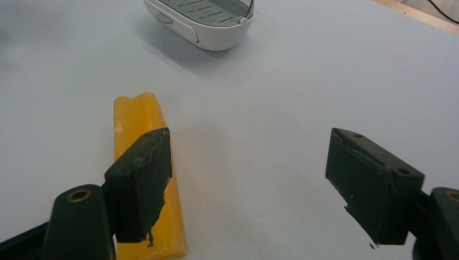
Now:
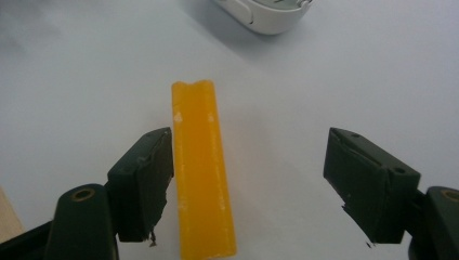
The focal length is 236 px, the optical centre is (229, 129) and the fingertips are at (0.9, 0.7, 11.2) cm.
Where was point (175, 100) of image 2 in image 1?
[117, 113]
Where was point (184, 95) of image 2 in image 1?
[125, 108]
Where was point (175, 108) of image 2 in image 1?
[117, 121]
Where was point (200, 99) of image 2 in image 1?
[141, 110]
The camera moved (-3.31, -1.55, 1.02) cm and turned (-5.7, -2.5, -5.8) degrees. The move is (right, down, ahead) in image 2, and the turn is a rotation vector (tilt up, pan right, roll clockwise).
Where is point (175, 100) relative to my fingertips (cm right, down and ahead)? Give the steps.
Same point in image 1: (117, 113)
Lens distortion: small
With the camera's turn undone = (117, 113) rotated by (5.7, 2.5, 5.8) degrees = (131, 79)
Disparity in x = 131 − 175 = -44 px
Pixels from centre = 131 − 229 = -98 px
Depth = (focal length × move right − pixels from centre × move ahead) / disparity = (236 × (-3.31) − (-98) × 1.02) / (-44) = (-781.16 − (-99.96)) / (-44) = -681.2 / (-44) = 15.5 cm
Right of the camera = (x − centre x) × depth / focal length = (175 − 229) × 15.5 / 236 = -3.5 cm
Down from the camera = (y − centre y) × depth / focal length = (100 − 129) × 15.5 / 236 = -1.9 cm
From the fingertips = (right, down, depth) − fingertips = (-3.5, -1.9, 15.5) − (0.9, 0.7, 11.2) = (-4.4, -2.6, 4.3) cm
Between the fingers? no
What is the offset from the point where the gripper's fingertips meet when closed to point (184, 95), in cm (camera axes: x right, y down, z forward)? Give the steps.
Same point in image 1: (125, 108)
Lens distortion: small
With the camera's turn undone = (125, 108) rotated by (5.7, 2.5, 5.8) degrees = (139, 75)
Disparity in x = 139 − 184 = -45 px
Pixels from centre = 139 − 229 = -90 px
Depth = (focal length × move right − pixels from centre × move ahead) / disparity = (236 × (-3.31) − (-90) × 1.02) / (-45) = (-781.16 − (-91.8)) / (-45) = -689.36 / (-45) = 15.3 cm
Right of the camera = (x − centre x) × depth / focal length = (184 − 229) × 15.3 / 236 = -2.9 cm
Down from the camera = (y − centre y) × depth / focal length = (95 − 129) × 15.3 / 236 = -2.2 cm
From the fingertips = (right, down, depth) − fingertips = (-2.9, -2.2, 15.3) − (0.9, 0.7, 11.2) = (-3.8, -2.9, 4.1) cm
Between the fingers? no
